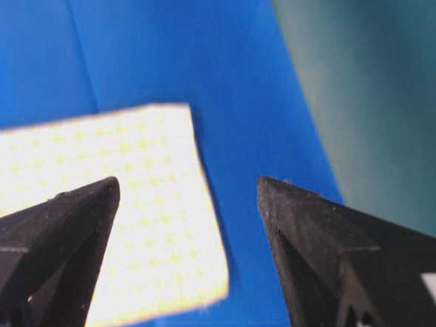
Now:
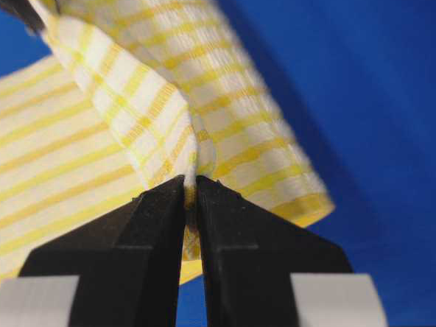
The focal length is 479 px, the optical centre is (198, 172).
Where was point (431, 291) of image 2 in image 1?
out of view
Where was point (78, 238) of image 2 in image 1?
on the gripper
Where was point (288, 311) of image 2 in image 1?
on the gripper
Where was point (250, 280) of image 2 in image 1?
on the gripper
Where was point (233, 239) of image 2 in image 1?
on the gripper
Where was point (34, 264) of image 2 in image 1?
on the gripper
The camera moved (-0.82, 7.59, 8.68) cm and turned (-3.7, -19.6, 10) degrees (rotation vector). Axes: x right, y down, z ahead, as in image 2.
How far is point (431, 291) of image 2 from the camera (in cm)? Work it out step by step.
Same point in image 1: out of view, so can't triangulate
Depth by eye ≈ 19.5 cm
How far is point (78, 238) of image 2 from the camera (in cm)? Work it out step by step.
Same point in image 1: it moves with the camera, so can't triangulate
Depth by eye ≈ 9.0 cm
